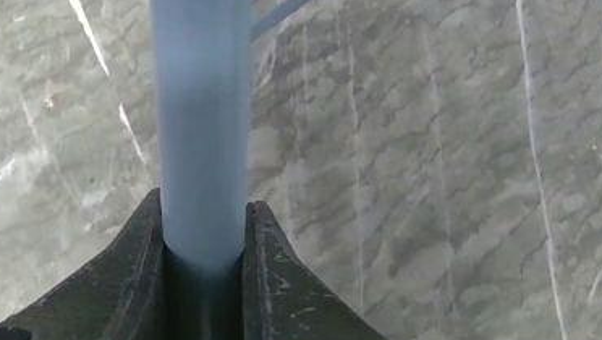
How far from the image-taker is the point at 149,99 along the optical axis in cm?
28.3

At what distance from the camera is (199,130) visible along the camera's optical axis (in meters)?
0.10

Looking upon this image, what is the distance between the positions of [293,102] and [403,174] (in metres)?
0.05

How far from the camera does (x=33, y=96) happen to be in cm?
27.9

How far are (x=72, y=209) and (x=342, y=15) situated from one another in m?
0.14

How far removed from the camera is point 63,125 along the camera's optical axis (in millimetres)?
277

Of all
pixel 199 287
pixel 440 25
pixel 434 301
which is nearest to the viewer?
pixel 199 287

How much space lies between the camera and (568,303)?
0.28 meters

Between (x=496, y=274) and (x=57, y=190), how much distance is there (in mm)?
176

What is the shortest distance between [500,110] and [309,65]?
82mm

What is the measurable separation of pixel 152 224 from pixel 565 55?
23.8 cm

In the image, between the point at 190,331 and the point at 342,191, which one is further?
the point at 342,191

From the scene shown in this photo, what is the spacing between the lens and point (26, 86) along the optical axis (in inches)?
10.99

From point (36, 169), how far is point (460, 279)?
17.3 cm

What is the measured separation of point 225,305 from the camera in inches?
4.54

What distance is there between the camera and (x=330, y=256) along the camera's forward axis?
27.8 cm

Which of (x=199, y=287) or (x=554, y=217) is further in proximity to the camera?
(x=554, y=217)

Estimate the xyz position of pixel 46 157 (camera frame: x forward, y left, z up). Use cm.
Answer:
(27.4, 10.3, 0.5)

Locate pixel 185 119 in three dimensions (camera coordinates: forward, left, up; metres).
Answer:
(0.093, 0.016, 0.007)

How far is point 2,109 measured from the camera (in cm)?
27.6

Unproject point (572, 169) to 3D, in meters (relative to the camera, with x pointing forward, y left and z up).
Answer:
(0.295, -0.110, 0.001)

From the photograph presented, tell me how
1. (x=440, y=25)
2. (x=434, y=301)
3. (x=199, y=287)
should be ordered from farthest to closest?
(x=440, y=25), (x=434, y=301), (x=199, y=287)

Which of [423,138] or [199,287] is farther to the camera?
[423,138]
